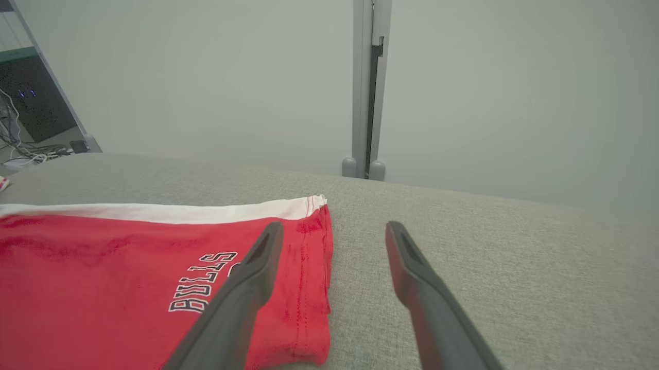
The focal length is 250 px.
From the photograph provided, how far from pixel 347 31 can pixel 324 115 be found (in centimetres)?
17.8

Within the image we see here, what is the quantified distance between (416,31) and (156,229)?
522mm

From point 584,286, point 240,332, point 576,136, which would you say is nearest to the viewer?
point 240,332

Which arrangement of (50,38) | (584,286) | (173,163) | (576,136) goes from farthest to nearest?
1. (50,38)
2. (576,136)
3. (173,163)
4. (584,286)

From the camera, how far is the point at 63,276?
176 millimetres

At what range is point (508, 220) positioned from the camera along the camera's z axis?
10.35 inches

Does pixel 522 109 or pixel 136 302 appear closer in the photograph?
pixel 136 302

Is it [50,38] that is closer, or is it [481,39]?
[481,39]

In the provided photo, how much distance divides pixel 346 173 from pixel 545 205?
449 millimetres

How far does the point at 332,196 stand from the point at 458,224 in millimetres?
137

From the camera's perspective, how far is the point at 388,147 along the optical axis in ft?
2.013

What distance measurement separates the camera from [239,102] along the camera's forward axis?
655 millimetres

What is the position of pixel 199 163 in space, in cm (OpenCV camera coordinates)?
(-20.0, -6.6, 39.3)

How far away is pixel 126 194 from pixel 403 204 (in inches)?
13.23

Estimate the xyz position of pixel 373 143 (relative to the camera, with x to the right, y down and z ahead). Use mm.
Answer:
(109, -152, 621)

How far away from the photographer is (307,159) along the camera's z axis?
701mm

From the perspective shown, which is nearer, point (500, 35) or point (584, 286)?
point (584, 286)

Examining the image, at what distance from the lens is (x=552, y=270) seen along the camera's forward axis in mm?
201

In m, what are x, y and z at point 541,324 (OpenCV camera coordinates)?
(0.141, 0.079, 0.163)

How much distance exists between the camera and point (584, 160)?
49.7 cm

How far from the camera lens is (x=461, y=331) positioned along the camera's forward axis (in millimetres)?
61

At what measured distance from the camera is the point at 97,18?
0.623 m

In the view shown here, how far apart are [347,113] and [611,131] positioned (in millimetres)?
517
